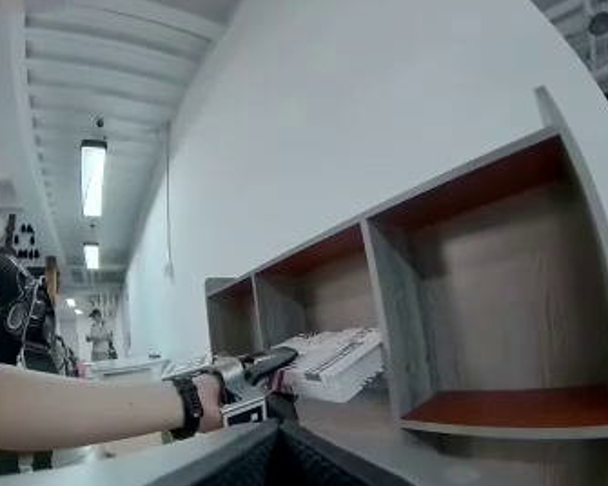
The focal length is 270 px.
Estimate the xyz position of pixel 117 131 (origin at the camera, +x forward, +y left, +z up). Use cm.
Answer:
(201.9, 155.5, 101.4)

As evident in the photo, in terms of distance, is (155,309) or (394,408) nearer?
(394,408)

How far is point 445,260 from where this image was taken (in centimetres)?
41.7

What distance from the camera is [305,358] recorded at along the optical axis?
1.206 ft

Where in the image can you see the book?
(333,361)

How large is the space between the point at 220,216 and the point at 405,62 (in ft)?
2.889

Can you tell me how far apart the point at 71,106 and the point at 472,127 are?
2.505 metres

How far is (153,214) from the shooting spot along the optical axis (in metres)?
2.394

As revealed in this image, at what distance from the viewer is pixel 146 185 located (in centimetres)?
284.1

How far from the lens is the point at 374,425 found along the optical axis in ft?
1.533

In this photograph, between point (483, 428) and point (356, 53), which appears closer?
point (483, 428)

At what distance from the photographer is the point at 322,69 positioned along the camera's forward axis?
2.348 feet

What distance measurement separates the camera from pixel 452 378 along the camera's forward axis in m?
0.372

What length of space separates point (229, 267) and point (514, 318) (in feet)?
3.046

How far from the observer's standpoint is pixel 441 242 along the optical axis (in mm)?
425

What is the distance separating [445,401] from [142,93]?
2.408 meters

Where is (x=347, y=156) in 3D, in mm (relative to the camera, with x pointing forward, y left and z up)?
(628, -100, 198)

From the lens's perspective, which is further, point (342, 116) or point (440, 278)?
point (342, 116)
